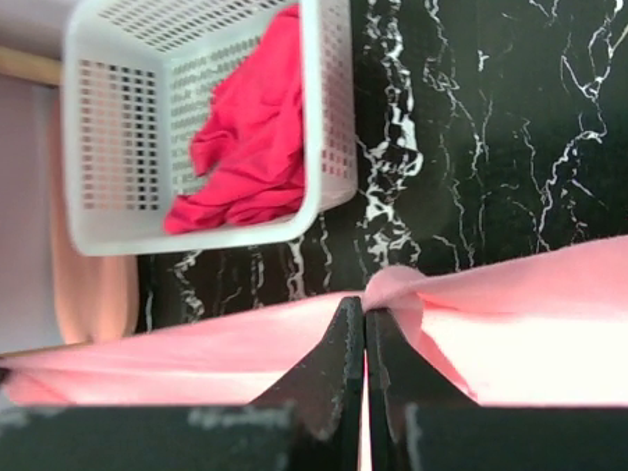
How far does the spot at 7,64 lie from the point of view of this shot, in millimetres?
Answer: 685 mm
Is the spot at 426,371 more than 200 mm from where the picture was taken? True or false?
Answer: false
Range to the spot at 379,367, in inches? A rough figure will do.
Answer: 4 in
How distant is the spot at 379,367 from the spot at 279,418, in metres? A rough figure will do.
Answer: 0.06 m
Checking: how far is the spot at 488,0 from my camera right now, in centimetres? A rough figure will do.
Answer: 41 cm
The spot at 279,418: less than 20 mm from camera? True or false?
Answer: false
